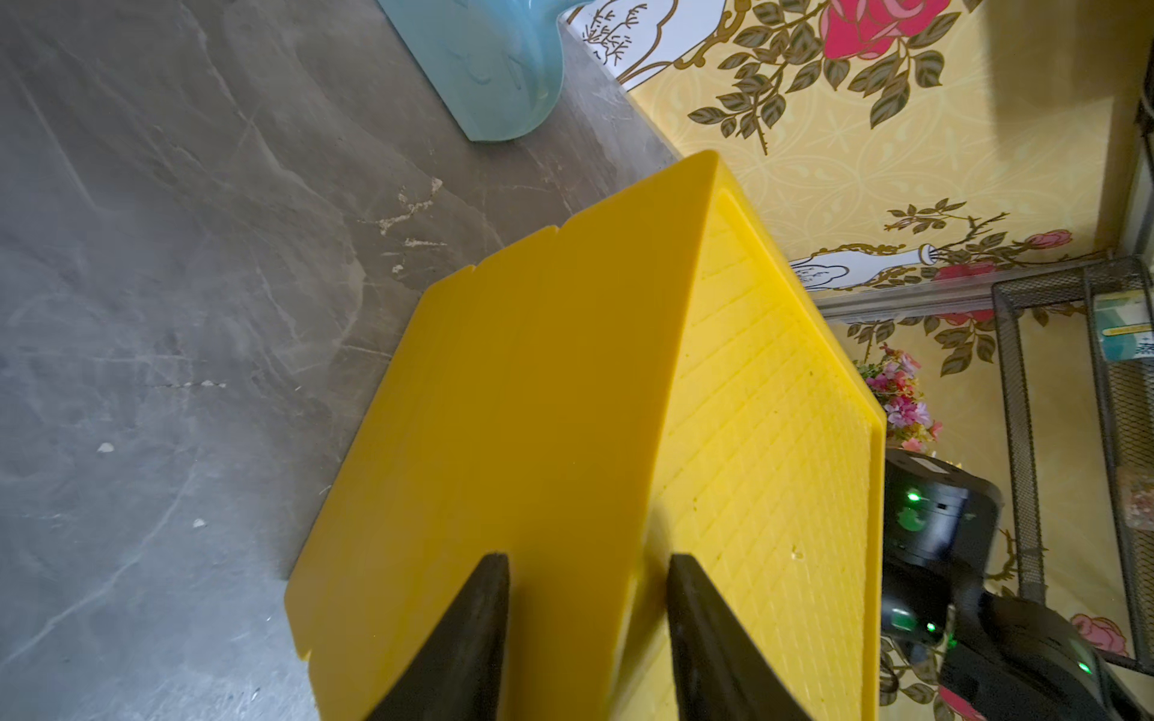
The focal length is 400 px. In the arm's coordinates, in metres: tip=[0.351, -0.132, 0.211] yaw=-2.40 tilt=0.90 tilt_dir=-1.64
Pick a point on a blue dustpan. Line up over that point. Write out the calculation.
Blue dustpan: pixel (482, 46)
Where the gripper would land: (580, 578)
Offset right in the picture: about 0.076 m, after correcting for the viewing angle (in raw pixels, the point is left of the landing spot)
Offset up in the picture: about 0.299 m
Picture right, in the arm's axes = (cos(yaw), sin(yaw)) = (cos(-2.40), sin(-2.40)) = (-0.737, -0.675)
Picture up, in the arm's axes = (-sin(yaw), cos(yaw)) = (0.675, -0.737)
Move = offset right * picture right + offset up * picture up = 0.076 * (-0.737, -0.675) + 0.299 * (0.675, -0.737) = (0.146, -0.272) m
Target = tip + move = (0.351, -0.132) + (0.146, -0.272) = (0.497, -0.404) m
Distance to move = sqrt(0.146^2 + (-0.272)^2) = 0.309 m
Lined up to begin with (within 0.02 m)? 0.309 >= 0.02, so no
